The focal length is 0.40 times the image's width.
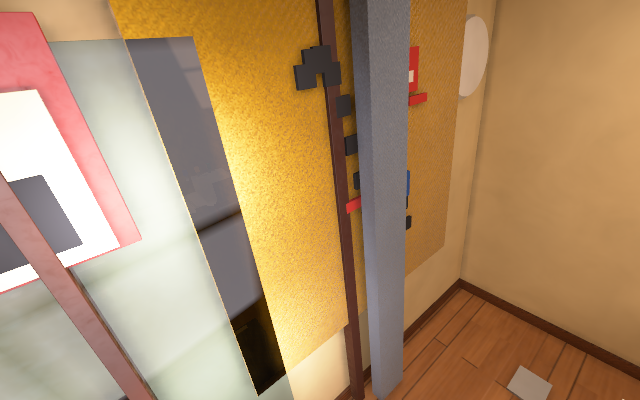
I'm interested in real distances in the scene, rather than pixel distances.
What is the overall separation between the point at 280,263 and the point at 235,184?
378mm

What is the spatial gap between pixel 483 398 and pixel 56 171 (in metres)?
2.385

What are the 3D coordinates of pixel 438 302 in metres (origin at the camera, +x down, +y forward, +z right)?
(0.882, 2.361, 1.019)

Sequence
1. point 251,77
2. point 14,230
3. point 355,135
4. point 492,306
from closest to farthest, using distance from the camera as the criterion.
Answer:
1. point 14,230
2. point 251,77
3. point 355,135
4. point 492,306

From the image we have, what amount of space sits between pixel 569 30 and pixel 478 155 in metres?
0.826

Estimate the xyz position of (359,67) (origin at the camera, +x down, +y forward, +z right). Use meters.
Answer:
(-0.465, 0.964, 0.139)

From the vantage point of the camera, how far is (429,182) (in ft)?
5.246

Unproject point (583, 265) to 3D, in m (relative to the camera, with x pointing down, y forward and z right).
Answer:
(0.421, 1.765, 1.694)

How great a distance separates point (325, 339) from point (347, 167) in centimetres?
88.6

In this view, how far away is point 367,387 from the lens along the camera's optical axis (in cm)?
188.9

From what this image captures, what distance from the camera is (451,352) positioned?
203.7 cm

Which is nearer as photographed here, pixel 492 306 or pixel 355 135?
pixel 355 135

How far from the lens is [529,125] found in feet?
5.655

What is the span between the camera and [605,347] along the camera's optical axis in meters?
1.833

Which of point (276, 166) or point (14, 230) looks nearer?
point (14, 230)

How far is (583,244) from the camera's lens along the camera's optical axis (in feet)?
5.660

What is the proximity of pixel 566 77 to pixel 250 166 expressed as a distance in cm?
179.7

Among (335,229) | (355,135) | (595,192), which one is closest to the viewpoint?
(355,135)

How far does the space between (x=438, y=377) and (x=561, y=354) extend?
0.894m

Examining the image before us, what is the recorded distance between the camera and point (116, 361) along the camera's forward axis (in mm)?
776

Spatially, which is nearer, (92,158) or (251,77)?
(92,158)

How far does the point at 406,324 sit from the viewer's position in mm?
2129

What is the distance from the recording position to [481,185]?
82.48 inches
